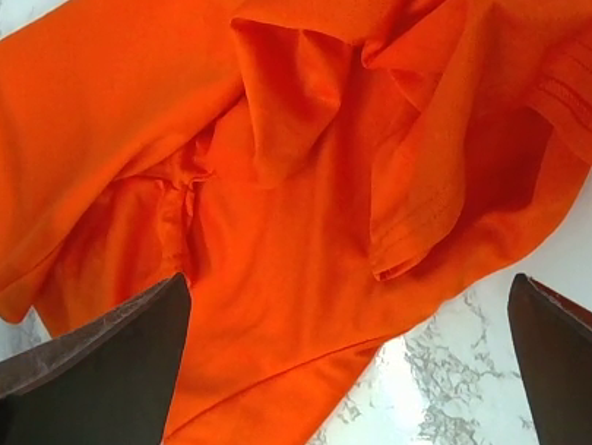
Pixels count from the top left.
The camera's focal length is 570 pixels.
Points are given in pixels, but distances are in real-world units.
Between point x=301, y=311 and point x=259, y=119, the distance is 0.09 meters.
Seen from the camera, point x=366, y=18 lies at a depth of 0.22 meters.
Along the camera's viewing axis, point x=157, y=193 is 0.31 meters out.
